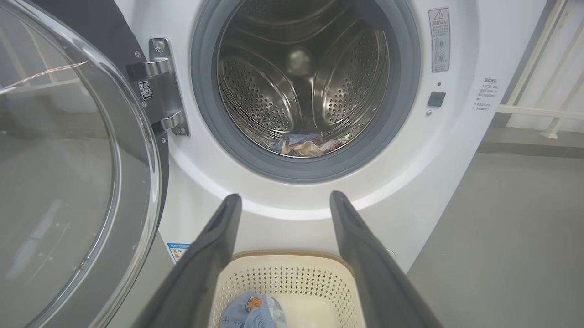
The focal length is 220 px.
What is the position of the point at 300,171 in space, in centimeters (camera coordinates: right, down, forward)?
(1.8, 2.5, 40.8)

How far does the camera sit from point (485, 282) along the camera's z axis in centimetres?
55.8

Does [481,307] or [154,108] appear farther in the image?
[481,307]

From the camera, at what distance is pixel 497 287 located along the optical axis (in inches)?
21.57

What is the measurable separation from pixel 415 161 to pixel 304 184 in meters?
0.199

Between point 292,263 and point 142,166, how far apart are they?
0.384 m

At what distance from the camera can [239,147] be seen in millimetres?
383

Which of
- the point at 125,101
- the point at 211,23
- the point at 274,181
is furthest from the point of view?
the point at 274,181

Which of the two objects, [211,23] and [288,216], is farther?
[288,216]

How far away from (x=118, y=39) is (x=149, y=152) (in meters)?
0.134

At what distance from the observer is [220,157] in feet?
1.287

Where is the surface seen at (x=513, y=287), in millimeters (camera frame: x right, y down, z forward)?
(579, 340, 546)

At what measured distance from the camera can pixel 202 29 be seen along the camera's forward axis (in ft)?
0.946

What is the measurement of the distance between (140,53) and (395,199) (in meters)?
0.453

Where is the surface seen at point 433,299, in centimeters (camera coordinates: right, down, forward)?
(34.1, 34.0, 51.8)

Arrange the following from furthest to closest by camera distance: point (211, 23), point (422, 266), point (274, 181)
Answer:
point (422, 266) > point (274, 181) > point (211, 23)

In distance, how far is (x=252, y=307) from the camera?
435mm

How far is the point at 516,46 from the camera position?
0.282m

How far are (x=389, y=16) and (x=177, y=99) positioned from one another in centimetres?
31.3

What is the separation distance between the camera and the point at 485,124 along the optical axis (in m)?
0.341

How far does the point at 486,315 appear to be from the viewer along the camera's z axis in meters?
0.490

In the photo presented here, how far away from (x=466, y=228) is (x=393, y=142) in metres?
0.584

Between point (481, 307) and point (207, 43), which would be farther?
point (481, 307)
